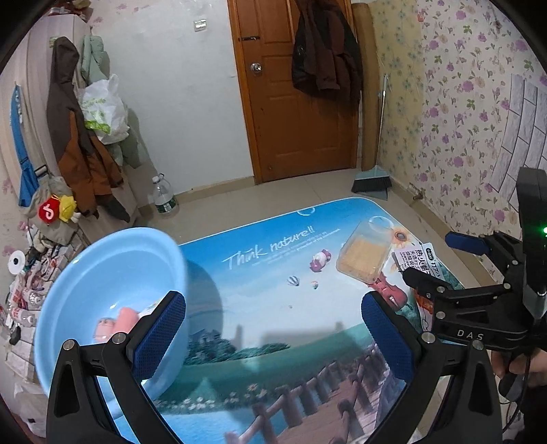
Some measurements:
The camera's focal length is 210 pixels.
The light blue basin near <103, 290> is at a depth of 9.3 inches.
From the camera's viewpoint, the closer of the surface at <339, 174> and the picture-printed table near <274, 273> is the picture-printed table near <274, 273>.
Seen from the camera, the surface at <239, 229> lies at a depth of 14.8 inches.
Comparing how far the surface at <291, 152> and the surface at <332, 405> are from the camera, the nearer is the surface at <332, 405>.
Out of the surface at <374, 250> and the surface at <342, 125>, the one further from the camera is the surface at <342, 125>.
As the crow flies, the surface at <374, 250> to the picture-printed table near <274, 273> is 6.0 inches.
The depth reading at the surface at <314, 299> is 9.8 inches.
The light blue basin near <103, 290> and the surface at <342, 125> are 68.8 inches apart.
